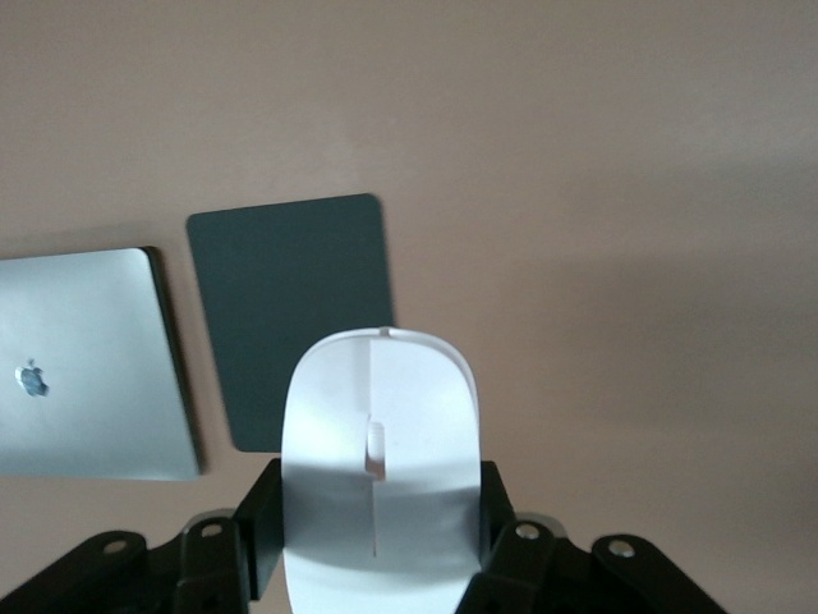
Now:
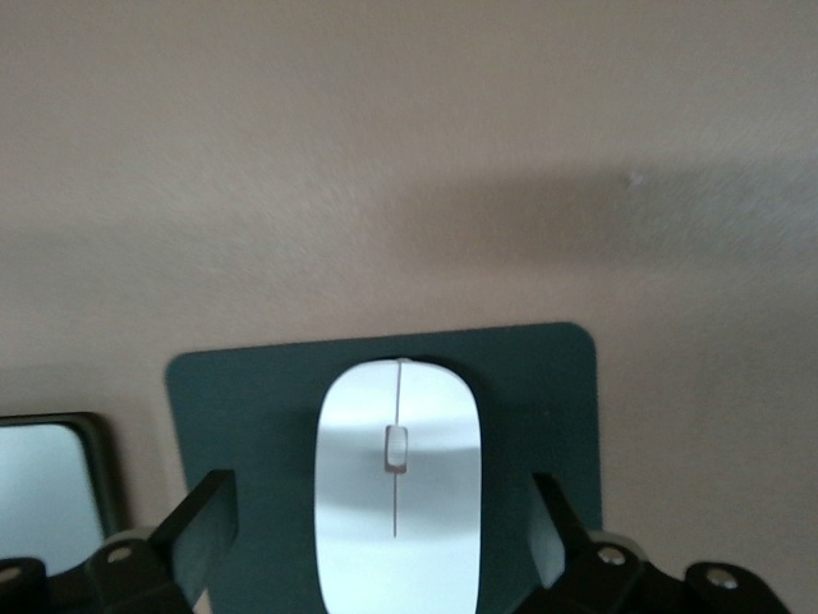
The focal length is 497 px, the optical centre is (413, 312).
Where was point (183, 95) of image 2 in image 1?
[185, 82]
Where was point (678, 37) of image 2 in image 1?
[407, 49]
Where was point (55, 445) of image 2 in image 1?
[133, 258]
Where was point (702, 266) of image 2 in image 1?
[427, 162]
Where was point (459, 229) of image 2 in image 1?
[315, 146]
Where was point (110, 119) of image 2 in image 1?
[152, 94]
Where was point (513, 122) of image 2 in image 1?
[336, 92]
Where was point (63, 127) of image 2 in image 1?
[131, 99]
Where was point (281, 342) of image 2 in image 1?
[236, 205]
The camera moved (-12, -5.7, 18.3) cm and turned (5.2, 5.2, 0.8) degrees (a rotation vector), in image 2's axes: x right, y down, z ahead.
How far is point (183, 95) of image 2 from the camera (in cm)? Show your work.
In image 1: (185, 82)
Lens distortion: small
Without the rotation = (185, 82) rotated by (-5.2, -5.2, -0.8) degrees = (135, 129)
Shift in x = 135 - 183 = -48 px
Pixels from centre = 135 - 413 = -278 px
Depth = (focal length * move right - pixels from centre * move ahead) / shift = (497 * (-12) - (-278) * 18.3) / (-48) = (-5964 - (-5087.4)) / (-48) = -876.6 / (-48) = 18.3 cm
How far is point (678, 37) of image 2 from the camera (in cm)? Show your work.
In image 1: (407, 49)
Lens distortion: small
Without the rotation = (407, 49) rotated by (-5.2, -5.2, -0.8) degrees = (360, 103)
Shift in x = 360 - 678 = -318 px
Pixels from centre = 360 - 413 = -53 px
Depth = (focal length * move right - pixels from centre * move ahead) / shift = (497 * (-12) - (-53) * 18.3) / (-318) = (-5964 - (-969.9)) / (-318) = -4994.1 / (-318) = 15.7 cm
